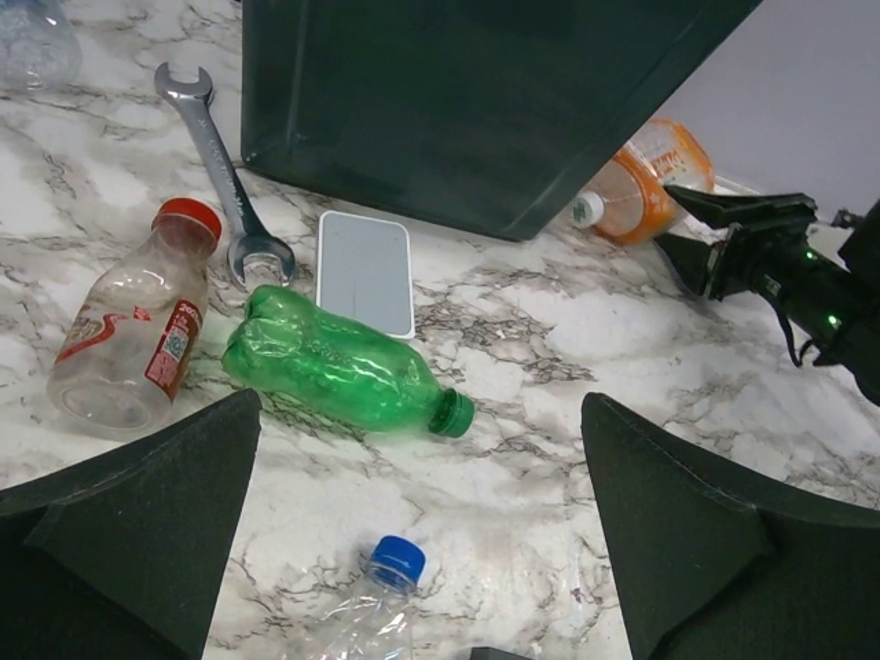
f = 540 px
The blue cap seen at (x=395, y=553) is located 7.2 in from the end effector's fingertips.
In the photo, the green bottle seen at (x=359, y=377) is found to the left of the gripper.
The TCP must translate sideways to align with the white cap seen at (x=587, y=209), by 5.5 in to the right.
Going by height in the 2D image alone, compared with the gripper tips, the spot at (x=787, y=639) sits lower.
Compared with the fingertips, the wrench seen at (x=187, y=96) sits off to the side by 7.8 in to the left.
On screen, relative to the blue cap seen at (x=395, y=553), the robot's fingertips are higher.
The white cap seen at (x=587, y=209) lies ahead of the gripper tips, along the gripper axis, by 12.8 in.
